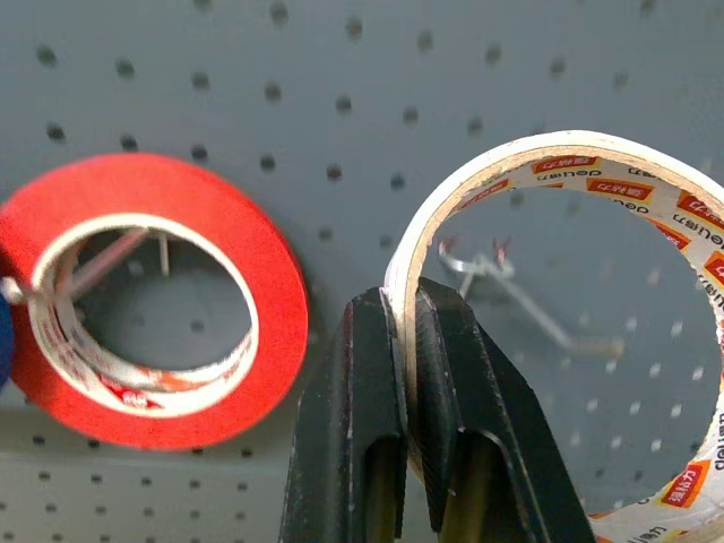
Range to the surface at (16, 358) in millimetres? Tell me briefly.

158mm.

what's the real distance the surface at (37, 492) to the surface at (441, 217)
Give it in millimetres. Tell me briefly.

Around 256mm, point to point.

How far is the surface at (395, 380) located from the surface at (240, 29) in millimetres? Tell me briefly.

About 134mm, straight-line.

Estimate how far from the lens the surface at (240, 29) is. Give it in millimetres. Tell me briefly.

Estimated at 148mm.

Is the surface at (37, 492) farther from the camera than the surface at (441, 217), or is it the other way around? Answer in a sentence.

My answer is the surface at (37, 492).

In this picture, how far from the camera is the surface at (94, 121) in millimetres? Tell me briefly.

Roughly 157mm from the viewpoint.

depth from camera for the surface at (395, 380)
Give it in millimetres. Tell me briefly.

Approximately 67mm.

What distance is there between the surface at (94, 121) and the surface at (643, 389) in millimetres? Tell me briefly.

266mm or so.

